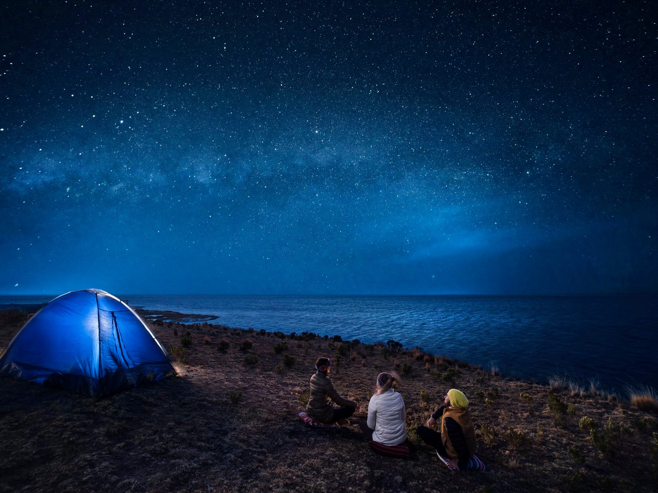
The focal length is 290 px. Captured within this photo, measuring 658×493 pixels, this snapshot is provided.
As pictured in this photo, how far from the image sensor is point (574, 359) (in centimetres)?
2250

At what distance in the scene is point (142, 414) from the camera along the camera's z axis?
7397 mm

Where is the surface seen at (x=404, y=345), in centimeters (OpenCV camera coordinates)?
(730, 978, 2745)

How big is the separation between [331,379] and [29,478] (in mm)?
9753

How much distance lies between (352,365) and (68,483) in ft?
41.1

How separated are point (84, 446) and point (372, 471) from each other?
5.80 meters

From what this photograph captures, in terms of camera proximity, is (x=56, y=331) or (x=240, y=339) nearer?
(x=56, y=331)

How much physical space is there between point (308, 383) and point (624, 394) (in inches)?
633

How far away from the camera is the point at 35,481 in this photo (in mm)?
4717

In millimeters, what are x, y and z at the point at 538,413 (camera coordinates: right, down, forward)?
(6829, 5510, 9195)

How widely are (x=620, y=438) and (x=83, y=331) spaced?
49.7 feet

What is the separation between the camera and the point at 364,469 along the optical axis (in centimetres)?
560

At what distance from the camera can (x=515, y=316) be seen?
6203 centimetres

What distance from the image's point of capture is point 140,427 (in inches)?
266

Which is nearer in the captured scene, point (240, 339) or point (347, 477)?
point (347, 477)

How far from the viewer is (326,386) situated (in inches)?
278

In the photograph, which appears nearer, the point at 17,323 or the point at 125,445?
the point at 125,445

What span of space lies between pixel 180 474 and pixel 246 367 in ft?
27.4

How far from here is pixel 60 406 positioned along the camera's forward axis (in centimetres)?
718

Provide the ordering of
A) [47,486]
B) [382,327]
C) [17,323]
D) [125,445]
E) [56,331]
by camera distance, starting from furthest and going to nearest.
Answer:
1. [382,327]
2. [17,323]
3. [56,331]
4. [125,445]
5. [47,486]

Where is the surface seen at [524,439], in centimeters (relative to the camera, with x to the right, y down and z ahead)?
(469, 467, 679)

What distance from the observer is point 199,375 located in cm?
1113

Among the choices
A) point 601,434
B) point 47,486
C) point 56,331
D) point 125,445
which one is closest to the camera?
point 47,486
